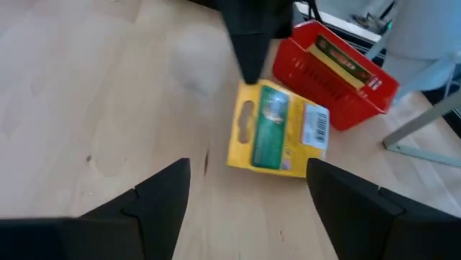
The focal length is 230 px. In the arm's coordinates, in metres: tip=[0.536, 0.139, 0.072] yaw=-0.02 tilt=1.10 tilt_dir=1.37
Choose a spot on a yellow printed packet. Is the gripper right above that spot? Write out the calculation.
Yellow printed packet: at (281, 123)
Going straight down, the gripper lands at: (206, 226)
Gap right in the image ≈ 0.045 m
Gap up in the image ≈ 0.070 m
Image right, in the arm's axes = (cos(yaw), sin(yaw)) = (cos(-0.02), sin(-0.02)) = (1.000, -0.020)
Image up, in the arm's axes = (-sin(yaw), cos(yaw)) = (0.020, 1.000)
Move = gap right × image right + gap up × image up = 0.045 × (1.000, -0.020) + 0.070 × (0.020, 1.000) = (0.046, 0.069) m
New position = tip + move = (0.536, 0.139) + (0.046, 0.069) = (0.582, 0.208) m
Length of the move = √(0.046² + 0.069²) = 0.083 m
Lined up (within 0.02 m)? 0.083 ≥ 0.02, so no
